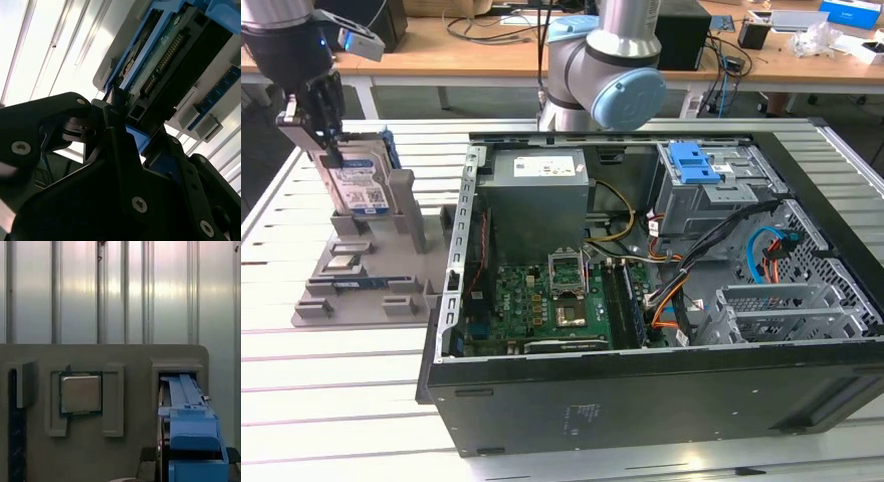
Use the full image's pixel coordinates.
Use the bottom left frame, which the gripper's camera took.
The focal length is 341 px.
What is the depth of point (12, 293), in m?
0.30
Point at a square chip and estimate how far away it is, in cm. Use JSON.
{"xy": [80, 393], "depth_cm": 27.9}
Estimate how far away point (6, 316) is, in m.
0.30
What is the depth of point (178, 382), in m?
0.22
